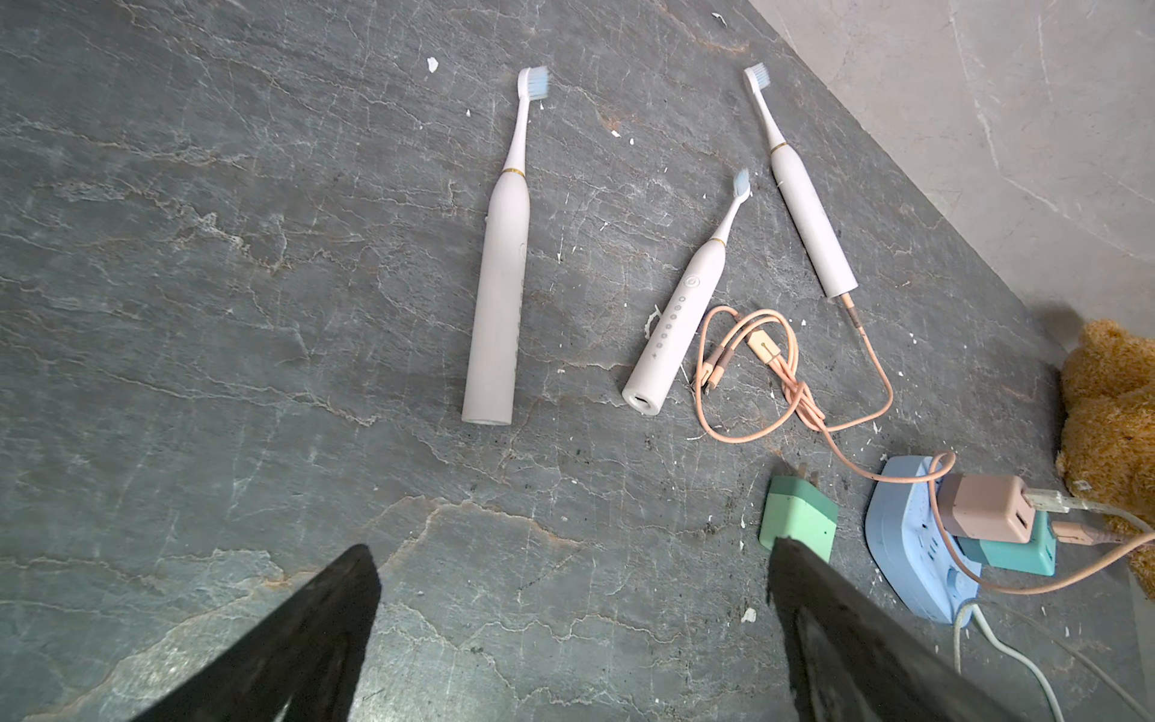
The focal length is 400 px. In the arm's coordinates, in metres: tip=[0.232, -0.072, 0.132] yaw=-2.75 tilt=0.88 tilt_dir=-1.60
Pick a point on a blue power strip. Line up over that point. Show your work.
Blue power strip: pixel (924, 575)
Where the gripper would land: (468, 526)
Gap right in the picture ~ 0.325 m
Gap up in the picture ~ -0.042 m
Picture right, in the arm's axes = (cos(yaw), sin(yaw)) = (cos(-2.75), sin(-2.75)) = (-0.924, -0.382)
Picture up, in the arm's axes = (-sin(yaw), cos(yaw)) = (0.382, -0.924)
Move = gap right * picture right + gap up * picture up = 0.325 * (-0.924, -0.382) + (-0.042) * (0.382, -0.924) = (-0.316, -0.085) m
Target = tip + move = (0.232, -0.072) + (-0.316, -0.085) = (-0.084, -0.157) m
Length of the move = sqrt((-0.316)**2 + (-0.085)**2) = 0.327 m
Lined up before the move (within 0.02 m)? 0.327 >= 0.02, so no
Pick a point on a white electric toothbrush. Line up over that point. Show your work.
White electric toothbrush: pixel (791, 176)
Where the gripper would land: (468, 526)
Gap right in the picture ~ 0.260 m
Gap up in the picture ~ 0.263 m
Picture right, in the arm's axes = (cos(yaw), sin(yaw)) = (cos(-2.75), sin(-2.75)) = (-0.924, -0.382)
Picture up, in the arm's axes = (-sin(yaw), cos(yaw)) = (0.382, -0.924)
Move = gap right * picture right + gap up * picture up = 0.260 * (-0.924, -0.382) + 0.263 * (0.382, -0.924) = (-0.140, -0.342) m
Target = tip + move = (0.232, -0.072) + (-0.140, -0.342) = (0.092, -0.414) m
Length of the move = sqrt((-0.140)**2 + (-0.342)**2) = 0.370 m
Lined up before the move (within 0.02 m)? 0.370 >= 0.02, so no
